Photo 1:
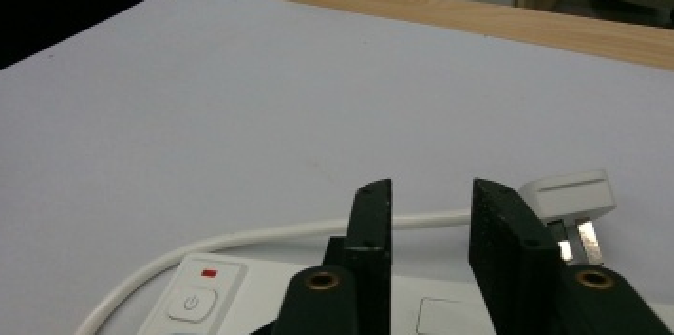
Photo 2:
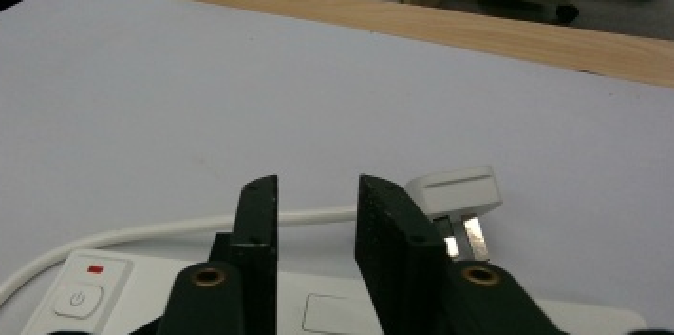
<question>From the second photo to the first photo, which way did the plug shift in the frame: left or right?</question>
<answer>Right</answer>
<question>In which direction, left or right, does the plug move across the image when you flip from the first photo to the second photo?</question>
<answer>Left</answer>
